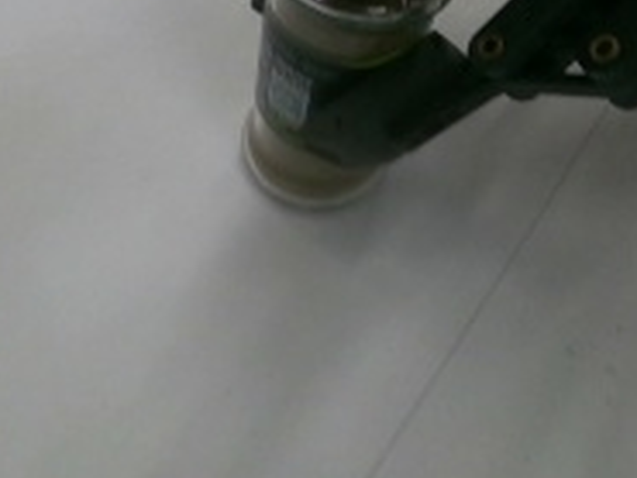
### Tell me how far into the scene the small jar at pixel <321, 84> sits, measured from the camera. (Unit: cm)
16.2 cm

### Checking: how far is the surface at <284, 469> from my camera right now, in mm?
175 mm

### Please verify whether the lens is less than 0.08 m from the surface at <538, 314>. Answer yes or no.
no

